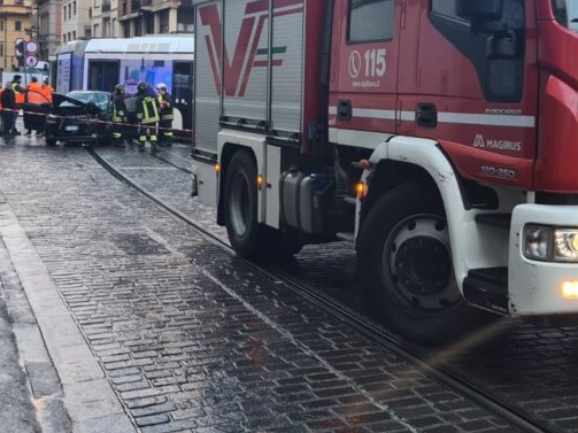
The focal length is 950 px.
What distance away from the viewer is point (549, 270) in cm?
457

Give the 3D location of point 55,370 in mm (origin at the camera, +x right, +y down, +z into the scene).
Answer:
(-1319, 864, 5466)

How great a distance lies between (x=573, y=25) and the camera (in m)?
4.63

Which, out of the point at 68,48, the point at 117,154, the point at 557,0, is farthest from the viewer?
the point at 68,48

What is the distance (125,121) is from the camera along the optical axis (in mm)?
24788

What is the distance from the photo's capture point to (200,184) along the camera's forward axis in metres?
10.0

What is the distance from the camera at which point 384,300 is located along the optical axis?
239 inches

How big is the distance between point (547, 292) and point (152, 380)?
7.20 feet

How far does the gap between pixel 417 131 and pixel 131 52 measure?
1123 inches

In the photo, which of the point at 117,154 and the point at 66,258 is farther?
the point at 117,154

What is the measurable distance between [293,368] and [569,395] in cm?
155

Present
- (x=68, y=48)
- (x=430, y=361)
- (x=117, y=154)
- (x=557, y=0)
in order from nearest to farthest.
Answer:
(x=557, y=0) < (x=430, y=361) < (x=117, y=154) < (x=68, y=48)

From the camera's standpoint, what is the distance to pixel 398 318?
5980 millimetres

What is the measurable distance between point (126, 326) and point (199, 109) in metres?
4.05

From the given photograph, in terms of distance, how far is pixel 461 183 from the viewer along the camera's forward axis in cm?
537

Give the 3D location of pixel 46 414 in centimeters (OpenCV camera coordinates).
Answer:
(-118, 96, 474)

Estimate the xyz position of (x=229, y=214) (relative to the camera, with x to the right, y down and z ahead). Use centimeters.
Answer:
(-57, -3, 911)

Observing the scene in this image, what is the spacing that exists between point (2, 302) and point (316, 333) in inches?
93.2

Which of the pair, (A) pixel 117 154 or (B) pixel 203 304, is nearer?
(B) pixel 203 304

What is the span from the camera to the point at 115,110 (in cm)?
2489

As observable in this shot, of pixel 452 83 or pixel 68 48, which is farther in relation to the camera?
pixel 68 48

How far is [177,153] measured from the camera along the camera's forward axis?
70.1 feet

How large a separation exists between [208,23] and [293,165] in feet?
8.78
